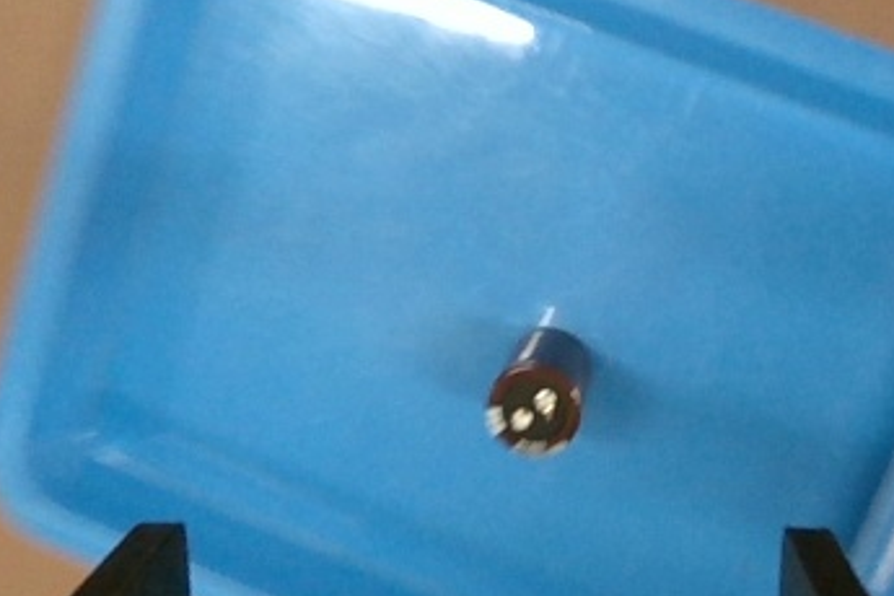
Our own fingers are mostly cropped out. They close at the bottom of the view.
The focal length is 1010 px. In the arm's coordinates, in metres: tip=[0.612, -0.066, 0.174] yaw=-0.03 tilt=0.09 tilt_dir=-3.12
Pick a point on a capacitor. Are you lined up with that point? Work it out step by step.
Capacitor: pixel (535, 400)
Going straight down, the gripper lands at: (562, 351)
Offset right in the image ≈ -0.008 m
Offset up in the image ≈ -0.011 m
Image right, in the arm's axes = (cos(yaw), sin(yaw)) = (cos(-0.03), sin(-0.03)) = (1.000, -0.030)
Image up, in the arm's axes = (-sin(yaw), cos(yaw)) = (0.030, 1.000)
Move = offset right · image right + offset up · image up = -0.008 · (1.000, -0.030) + (-0.011) · (0.030, 1.000) = (-0.008, -0.011) m
Goal = tip + move = (0.612, -0.066) + (-0.008, -0.011) = (0.604, -0.077) m
Length of the move = √((-0.008)² + (-0.011)²) = 0.014 m
Lined up (within 0.02 m)? 0.014 < 0.02, so yes
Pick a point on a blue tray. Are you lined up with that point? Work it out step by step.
Blue tray: pixel (392, 125)
Going straight down, the gripper lands at: (562, 351)
Offset right in the image ≈ -0.060 m
Offset up in the image ≈ 0.072 m
Image right, in the arm's axes = (cos(yaw), sin(yaw)) = (cos(-0.03), sin(-0.03)) = (1.000, -0.030)
Image up, in the arm's axes = (-sin(yaw), cos(yaw)) = (0.030, 1.000)
Move = offset right · image right + offset up · image up = -0.060 · (1.000, -0.030) + 0.072 · (0.030, 1.000) = (-0.058, 0.074) m
Goal = tip + move = (0.612, -0.066) + (-0.058, 0.074) = (0.554, 0.008) m
Length of the move = √((-0.058)² + 0.074²) = 0.094 m
Lined up (within 0.02 m)? 0.094 ≥ 0.02, so no
